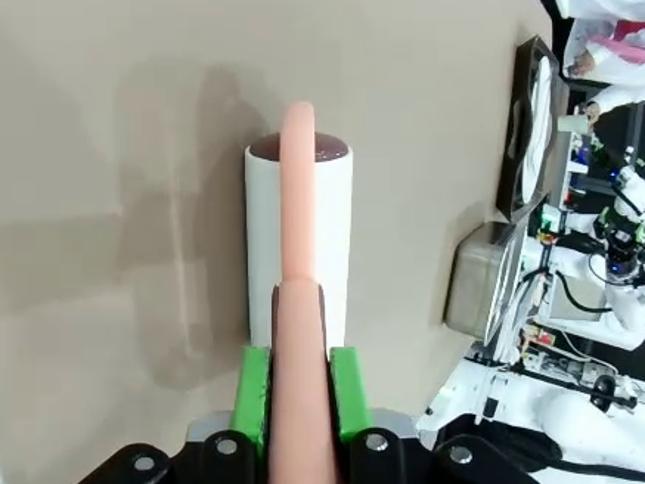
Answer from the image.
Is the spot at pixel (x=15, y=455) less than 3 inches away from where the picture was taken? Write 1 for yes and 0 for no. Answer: 0
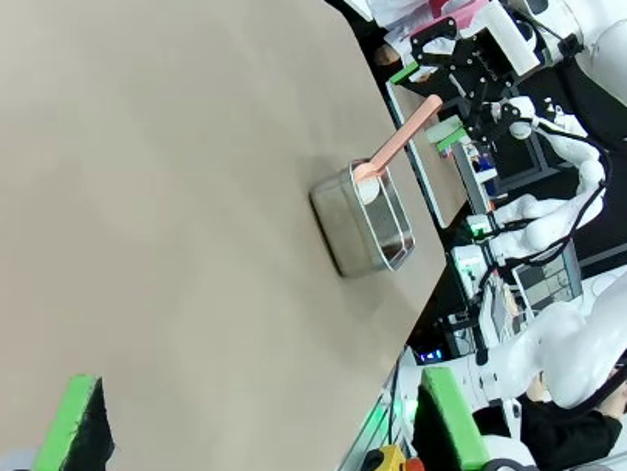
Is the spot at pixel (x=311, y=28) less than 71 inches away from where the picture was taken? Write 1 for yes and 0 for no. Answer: 1
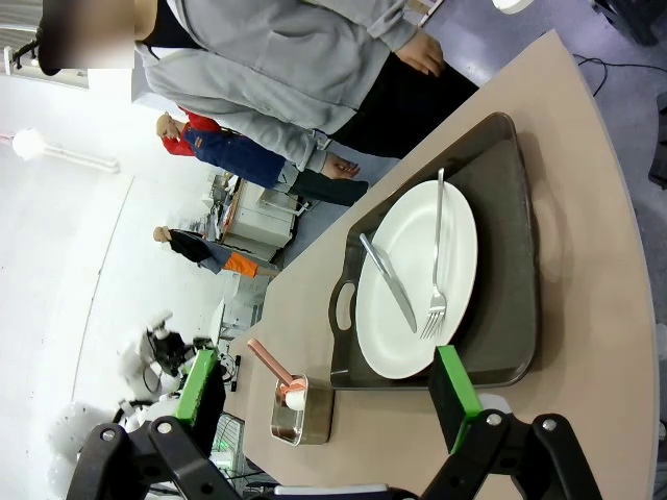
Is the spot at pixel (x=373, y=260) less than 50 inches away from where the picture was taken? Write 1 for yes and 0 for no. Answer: 1
